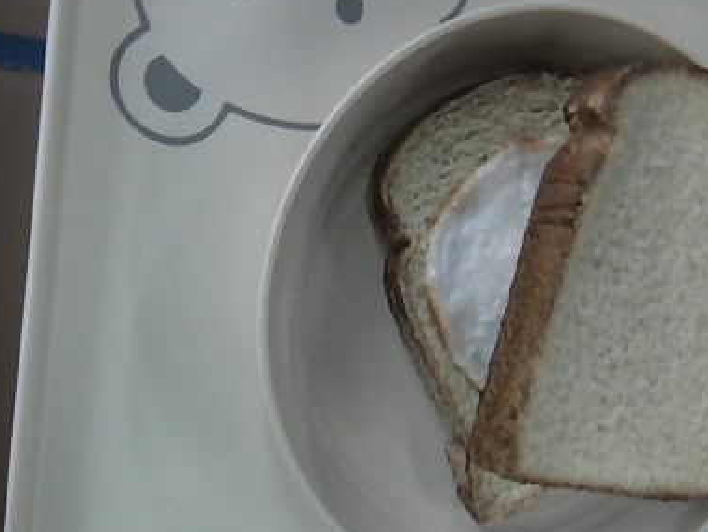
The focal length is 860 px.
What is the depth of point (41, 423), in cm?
25.9
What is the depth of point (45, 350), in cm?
25.5
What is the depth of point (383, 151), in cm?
26.8
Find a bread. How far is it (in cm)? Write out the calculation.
Location: (649, 255)
Endpoints: (593, 489), (688, 66)
Size in pixels = sqrt((688 - 593)^2 + (489 - 66)^2) = 434 px
Real size: about 12.2 cm
Depth = focal length * real size / size in pixels = 860 * 12.2 / 434 = 24.2 cm
